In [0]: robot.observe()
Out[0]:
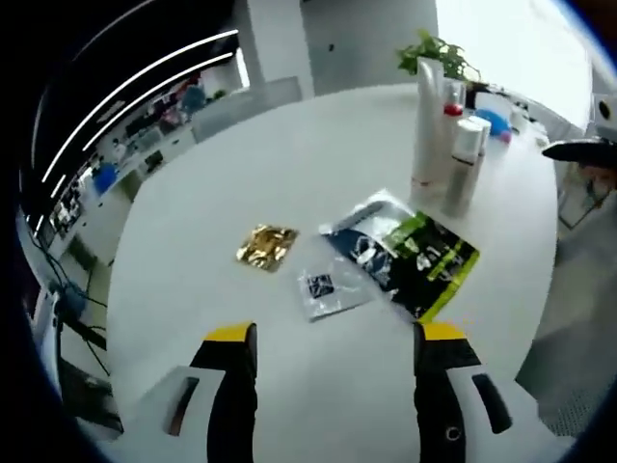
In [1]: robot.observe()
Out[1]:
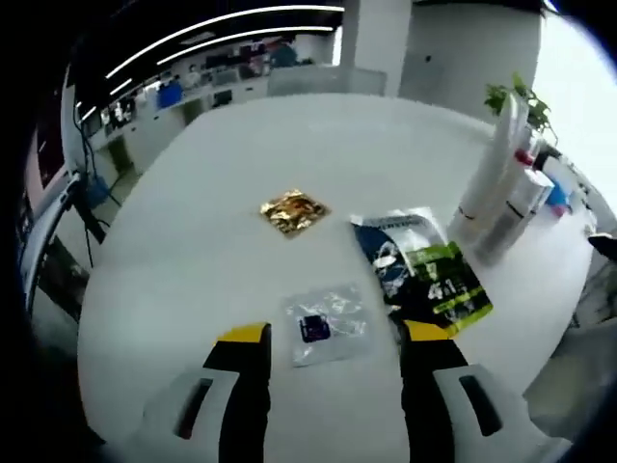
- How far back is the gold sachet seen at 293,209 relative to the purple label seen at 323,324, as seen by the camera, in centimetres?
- 8.8 centimetres.
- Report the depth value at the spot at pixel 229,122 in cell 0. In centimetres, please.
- 85.3 centimetres.
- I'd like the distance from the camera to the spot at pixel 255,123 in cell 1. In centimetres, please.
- 48.1 centimetres.
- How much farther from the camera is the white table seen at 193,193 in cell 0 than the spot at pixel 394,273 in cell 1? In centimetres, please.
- 20.6 centimetres.
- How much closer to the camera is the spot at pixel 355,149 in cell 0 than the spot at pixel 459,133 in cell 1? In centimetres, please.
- 17.0 centimetres.
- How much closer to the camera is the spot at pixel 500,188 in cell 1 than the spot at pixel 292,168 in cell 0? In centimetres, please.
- 20.7 centimetres.
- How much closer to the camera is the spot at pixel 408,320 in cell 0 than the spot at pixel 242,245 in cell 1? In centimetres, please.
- 4.8 centimetres.
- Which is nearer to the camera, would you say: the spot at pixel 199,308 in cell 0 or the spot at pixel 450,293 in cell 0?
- The spot at pixel 450,293 in cell 0.
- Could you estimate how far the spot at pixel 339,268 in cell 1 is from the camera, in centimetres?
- 19.2 centimetres.
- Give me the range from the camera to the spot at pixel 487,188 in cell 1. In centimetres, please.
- 16.4 centimetres.
